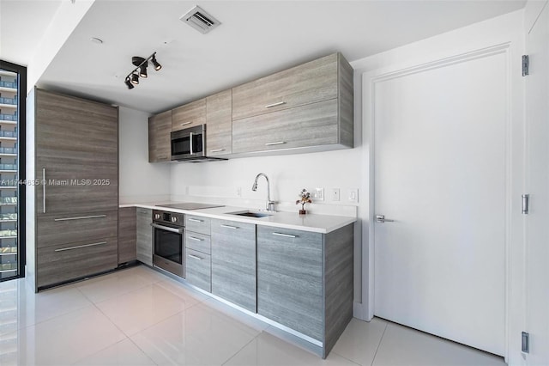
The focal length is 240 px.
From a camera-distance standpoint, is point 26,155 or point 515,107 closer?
point 515,107

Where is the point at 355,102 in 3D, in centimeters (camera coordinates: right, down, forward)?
(71, -70, 214)

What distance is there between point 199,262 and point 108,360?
988 mm

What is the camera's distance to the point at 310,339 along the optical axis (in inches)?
66.5

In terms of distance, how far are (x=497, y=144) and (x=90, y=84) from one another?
12.1ft

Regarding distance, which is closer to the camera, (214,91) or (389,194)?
(389,194)

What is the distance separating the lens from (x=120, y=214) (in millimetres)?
3180

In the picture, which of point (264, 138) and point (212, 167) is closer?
point (264, 138)

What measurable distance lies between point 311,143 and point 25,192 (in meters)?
3.50

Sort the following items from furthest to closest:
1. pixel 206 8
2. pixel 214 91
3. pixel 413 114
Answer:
pixel 214 91
pixel 413 114
pixel 206 8

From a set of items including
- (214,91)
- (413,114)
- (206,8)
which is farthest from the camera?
(214,91)

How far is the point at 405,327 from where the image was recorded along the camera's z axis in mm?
1959

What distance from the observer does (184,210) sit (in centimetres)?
266

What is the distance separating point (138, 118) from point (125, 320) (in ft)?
8.92

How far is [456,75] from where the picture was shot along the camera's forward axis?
175 centimetres

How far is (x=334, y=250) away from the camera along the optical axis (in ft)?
5.76

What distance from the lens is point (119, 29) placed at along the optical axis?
1668mm

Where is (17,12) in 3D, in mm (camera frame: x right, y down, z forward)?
(-2170, -1438, 2057)

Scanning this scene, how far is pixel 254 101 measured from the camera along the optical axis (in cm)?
231

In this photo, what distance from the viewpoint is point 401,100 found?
1975 millimetres

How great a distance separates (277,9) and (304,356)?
2246mm

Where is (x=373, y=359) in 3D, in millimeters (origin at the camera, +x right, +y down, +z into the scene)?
(654, 1164, 1608)

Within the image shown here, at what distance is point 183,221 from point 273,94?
63.6 inches
